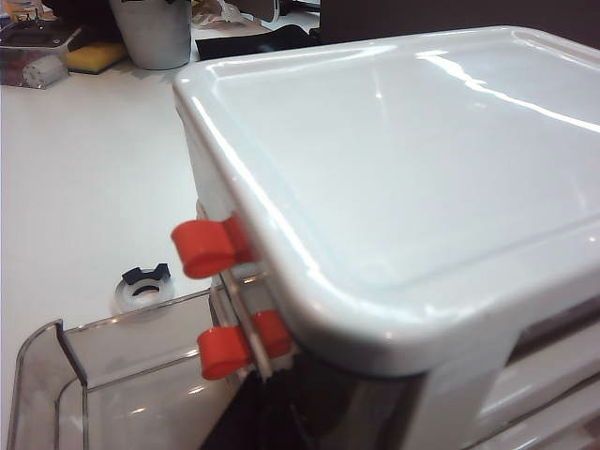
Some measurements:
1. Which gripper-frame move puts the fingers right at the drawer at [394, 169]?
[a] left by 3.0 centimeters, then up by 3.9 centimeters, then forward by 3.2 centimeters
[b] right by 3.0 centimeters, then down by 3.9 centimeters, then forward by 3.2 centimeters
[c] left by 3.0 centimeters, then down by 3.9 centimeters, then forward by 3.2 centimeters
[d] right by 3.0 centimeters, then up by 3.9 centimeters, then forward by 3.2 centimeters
[d] right by 3.0 centimeters, then up by 3.9 centimeters, then forward by 3.2 centimeters
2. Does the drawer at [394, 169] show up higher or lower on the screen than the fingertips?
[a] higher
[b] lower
[a] higher
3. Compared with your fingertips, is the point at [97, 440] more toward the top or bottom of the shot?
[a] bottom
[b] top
[a] bottom
